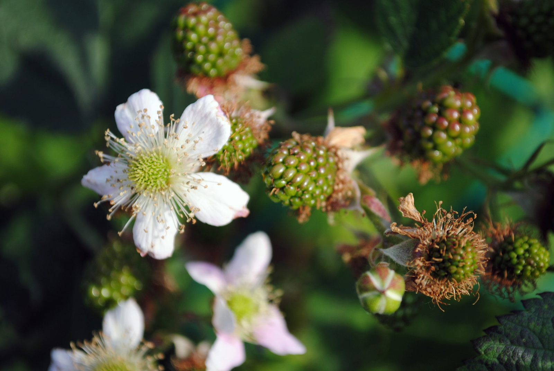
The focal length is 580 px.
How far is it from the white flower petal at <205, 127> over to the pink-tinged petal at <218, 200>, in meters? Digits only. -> 0.012
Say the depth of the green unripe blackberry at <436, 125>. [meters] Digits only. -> 0.098
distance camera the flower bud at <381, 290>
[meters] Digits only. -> 0.089
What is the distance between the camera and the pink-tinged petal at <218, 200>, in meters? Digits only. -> 0.095
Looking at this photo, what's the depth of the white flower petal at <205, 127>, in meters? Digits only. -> 0.094
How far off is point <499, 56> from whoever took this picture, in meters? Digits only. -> 0.109
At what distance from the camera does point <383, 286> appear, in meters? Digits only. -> 0.089
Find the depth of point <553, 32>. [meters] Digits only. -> 0.101
